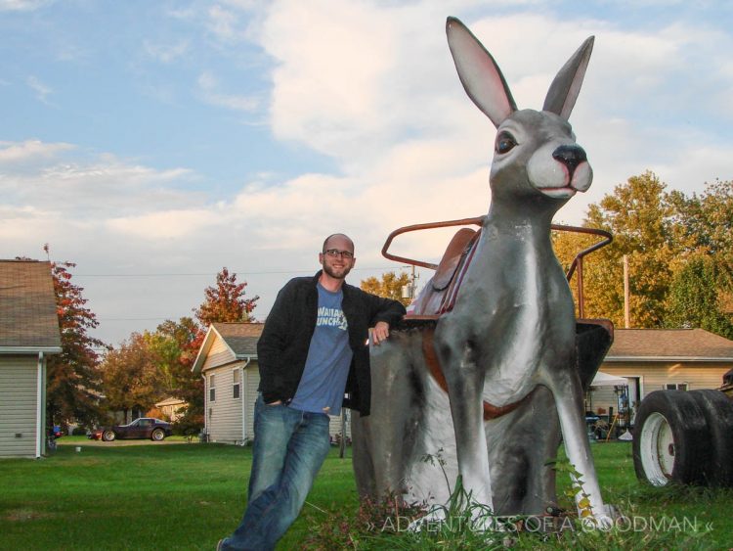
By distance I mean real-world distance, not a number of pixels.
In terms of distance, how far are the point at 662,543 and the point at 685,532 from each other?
0.12 metres

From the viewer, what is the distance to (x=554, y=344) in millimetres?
4402

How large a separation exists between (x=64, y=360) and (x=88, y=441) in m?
13.7

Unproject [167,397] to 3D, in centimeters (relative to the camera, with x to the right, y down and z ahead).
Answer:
(-1665, 1023, 7600)

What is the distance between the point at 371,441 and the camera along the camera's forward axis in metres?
4.85

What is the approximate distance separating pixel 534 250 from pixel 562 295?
0.86ft

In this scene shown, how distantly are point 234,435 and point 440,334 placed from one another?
25.9 m

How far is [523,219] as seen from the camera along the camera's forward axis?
4539 millimetres

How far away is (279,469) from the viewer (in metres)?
4.46

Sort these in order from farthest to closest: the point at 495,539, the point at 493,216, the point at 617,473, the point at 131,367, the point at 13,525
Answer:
the point at 131,367
the point at 617,473
the point at 13,525
the point at 493,216
the point at 495,539

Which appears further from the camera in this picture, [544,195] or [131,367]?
[131,367]

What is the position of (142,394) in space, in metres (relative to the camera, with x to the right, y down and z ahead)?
(-14.38, 7.64, 58.19)

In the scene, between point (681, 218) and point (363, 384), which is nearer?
point (363, 384)

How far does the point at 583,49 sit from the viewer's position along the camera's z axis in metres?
4.77

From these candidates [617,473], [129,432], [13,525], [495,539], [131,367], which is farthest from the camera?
[131,367]

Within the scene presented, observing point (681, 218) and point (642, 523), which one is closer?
point (642, 523)

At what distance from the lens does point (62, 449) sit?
26.9 m

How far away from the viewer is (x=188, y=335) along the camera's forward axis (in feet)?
181

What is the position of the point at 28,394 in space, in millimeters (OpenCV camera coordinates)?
(-7980, 2818, 21453)

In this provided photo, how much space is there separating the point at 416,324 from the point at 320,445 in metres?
0.80

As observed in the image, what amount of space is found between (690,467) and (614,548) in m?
4.87

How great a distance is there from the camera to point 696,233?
43.7m

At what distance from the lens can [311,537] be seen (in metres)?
4.46
